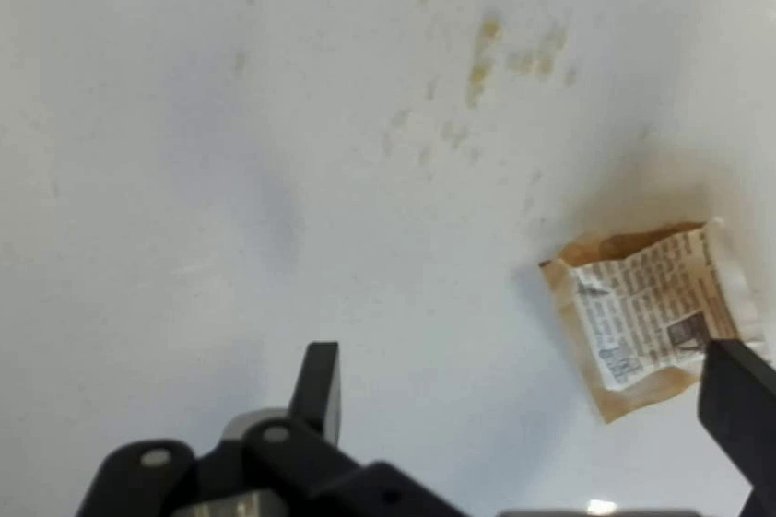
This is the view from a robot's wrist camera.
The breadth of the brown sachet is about 0.051 m.
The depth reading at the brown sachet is 0.180 m.
